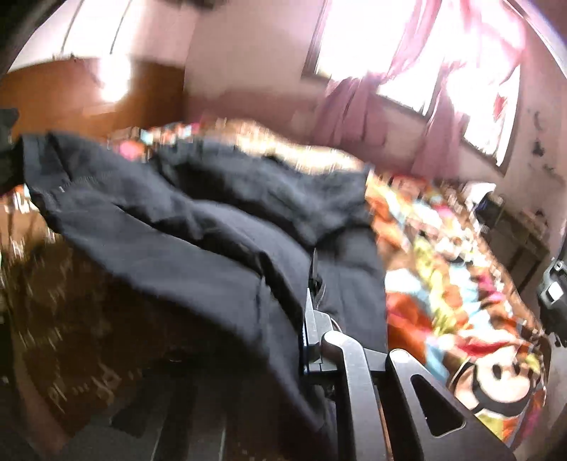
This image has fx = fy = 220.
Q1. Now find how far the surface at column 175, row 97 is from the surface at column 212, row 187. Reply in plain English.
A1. Roughly 142.8 centimetres in a straight line.

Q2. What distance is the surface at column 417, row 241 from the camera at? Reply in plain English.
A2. 56.8 centimetres, roughly.

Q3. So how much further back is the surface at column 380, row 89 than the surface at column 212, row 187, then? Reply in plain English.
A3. My estimate is 78.3 centimetres.

